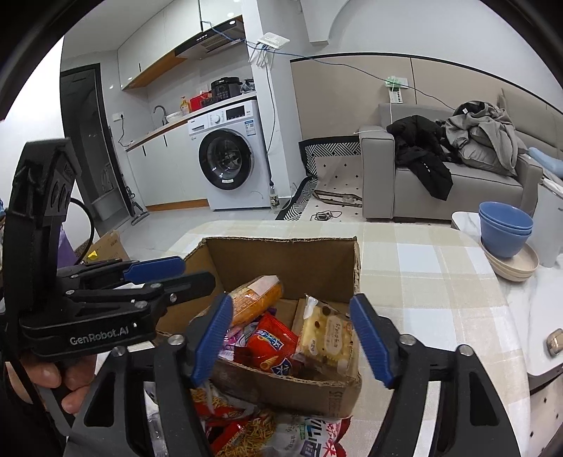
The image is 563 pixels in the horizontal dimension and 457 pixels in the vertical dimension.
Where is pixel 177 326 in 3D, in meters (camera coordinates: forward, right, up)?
(0.224, -0.139, -0.100)

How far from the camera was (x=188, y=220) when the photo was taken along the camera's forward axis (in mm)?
1983

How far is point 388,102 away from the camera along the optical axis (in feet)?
5.336

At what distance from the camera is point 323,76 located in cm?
163.7

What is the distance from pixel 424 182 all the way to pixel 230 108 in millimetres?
1514

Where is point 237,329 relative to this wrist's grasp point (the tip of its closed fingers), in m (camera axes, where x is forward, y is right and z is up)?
(0.097, -0.062, -0.061)

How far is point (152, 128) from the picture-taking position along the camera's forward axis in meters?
2.264

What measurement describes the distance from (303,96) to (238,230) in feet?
6.354

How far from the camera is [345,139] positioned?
74.94 inches

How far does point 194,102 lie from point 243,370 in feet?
8.053

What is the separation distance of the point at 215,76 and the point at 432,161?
225.7 cm

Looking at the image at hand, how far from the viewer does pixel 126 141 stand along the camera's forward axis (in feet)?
6.440

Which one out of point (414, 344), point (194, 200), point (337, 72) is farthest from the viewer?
point (194, 200)

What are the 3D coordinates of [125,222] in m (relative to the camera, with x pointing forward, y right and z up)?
(2.333, -2.307, 0.297)

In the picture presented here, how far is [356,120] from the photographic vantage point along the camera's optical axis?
72.57 inches

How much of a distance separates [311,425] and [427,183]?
1427mm

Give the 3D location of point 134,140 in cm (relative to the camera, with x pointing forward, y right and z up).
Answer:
(206.9, -209.6, 138.0)

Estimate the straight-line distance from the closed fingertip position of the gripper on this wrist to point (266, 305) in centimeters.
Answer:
13.7

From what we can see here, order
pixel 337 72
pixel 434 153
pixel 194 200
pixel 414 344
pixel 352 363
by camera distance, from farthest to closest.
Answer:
pixel 194 200
pixel 337 72
pixel 434 153
pixel 352 363
pixel 414 344

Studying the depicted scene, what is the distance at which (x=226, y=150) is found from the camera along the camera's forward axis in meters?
1.703

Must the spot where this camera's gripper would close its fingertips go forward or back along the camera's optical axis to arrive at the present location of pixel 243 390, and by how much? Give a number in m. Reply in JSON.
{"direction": "forward", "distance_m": 0.029}

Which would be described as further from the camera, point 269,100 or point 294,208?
point 294,208

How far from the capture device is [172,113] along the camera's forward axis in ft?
6.772

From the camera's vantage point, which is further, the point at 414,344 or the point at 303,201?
the point at 303,201

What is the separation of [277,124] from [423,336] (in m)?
1.664

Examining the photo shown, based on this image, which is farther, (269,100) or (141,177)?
(141,177)

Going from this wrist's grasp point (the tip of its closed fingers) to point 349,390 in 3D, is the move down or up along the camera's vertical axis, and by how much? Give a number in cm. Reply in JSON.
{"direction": "down", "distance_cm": 5.8}
